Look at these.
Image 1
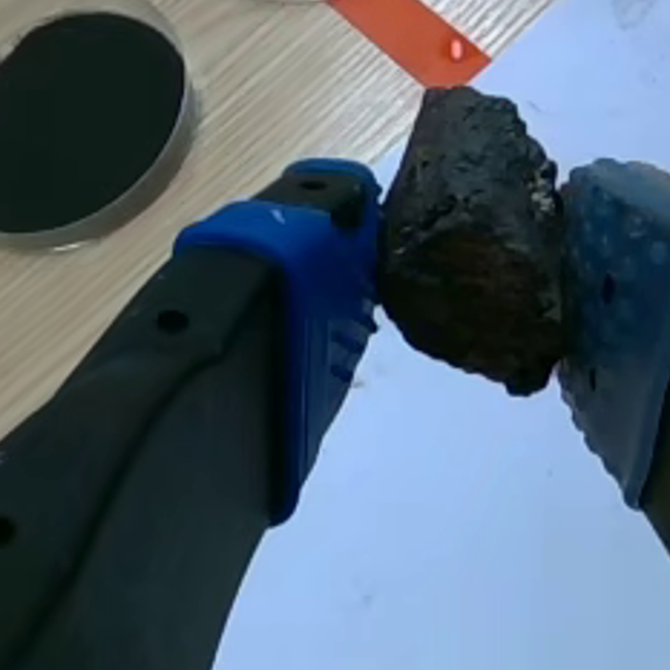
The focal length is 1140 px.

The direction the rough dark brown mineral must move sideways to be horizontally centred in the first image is left.
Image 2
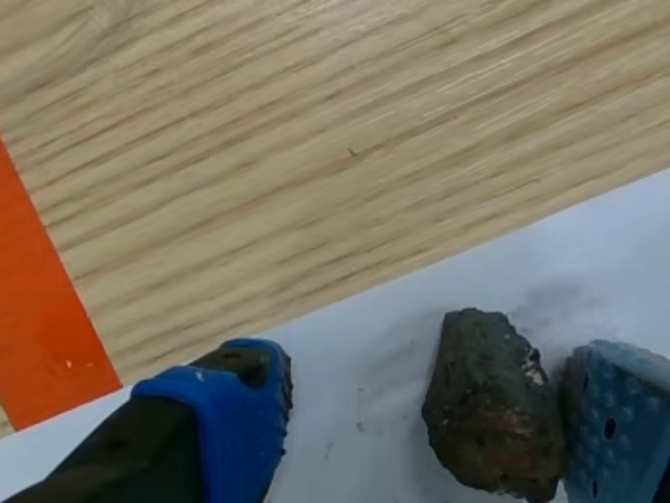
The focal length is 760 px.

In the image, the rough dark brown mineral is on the right.
